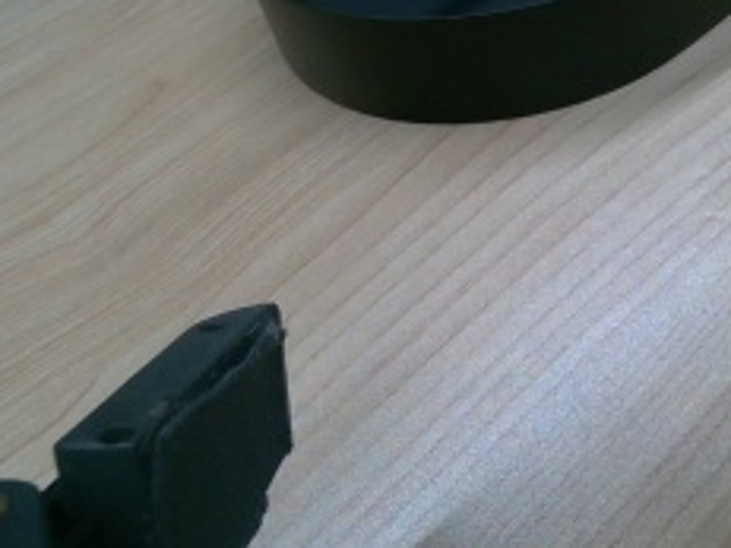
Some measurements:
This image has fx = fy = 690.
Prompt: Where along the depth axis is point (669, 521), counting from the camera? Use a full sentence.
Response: The distance from the camera to point (669, 521) comes out to 4.3 inches.

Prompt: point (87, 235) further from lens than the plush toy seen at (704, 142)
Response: I can't answer that: there isn't a plush toy in the photo.

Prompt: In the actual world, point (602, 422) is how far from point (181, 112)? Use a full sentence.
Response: Between point (602, 422) and point (181, 112), the distance is 6.3 inches.

